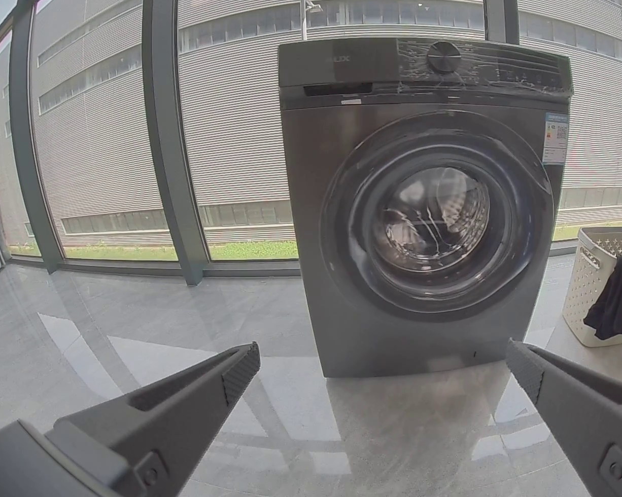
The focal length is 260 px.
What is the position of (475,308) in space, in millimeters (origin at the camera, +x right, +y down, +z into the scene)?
(387, 157, 554)

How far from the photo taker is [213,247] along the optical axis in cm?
144.9

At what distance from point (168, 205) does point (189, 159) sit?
25.0 centimetres

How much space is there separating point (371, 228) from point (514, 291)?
394mm

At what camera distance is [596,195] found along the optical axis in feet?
2.915

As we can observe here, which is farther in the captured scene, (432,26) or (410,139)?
(432,26)

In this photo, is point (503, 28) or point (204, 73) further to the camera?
point (204, 73)

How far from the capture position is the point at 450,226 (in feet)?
1.648

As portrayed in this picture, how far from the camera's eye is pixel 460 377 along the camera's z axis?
25.43 inches

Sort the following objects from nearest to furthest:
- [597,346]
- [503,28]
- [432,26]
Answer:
[597,346]
[503,28]
[432,26]

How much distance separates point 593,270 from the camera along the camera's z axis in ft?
1.627

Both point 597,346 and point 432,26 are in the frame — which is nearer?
point 597,346

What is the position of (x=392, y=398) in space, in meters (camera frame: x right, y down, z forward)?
(0.202, 0.416, 0.652)

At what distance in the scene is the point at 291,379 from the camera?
77.7cm

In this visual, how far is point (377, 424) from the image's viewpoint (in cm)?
59.5

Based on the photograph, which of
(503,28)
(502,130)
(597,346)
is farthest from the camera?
(503,28)

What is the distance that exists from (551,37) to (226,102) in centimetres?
153.3

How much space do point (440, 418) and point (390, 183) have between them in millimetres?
596

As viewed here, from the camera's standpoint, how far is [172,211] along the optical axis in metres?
1.190

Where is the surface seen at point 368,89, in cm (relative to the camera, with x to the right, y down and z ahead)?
(8.7, -26.8, 38.9)

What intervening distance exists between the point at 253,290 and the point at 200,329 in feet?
1.017

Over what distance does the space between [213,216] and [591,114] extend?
2.037 meters

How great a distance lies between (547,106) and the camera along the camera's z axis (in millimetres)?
322
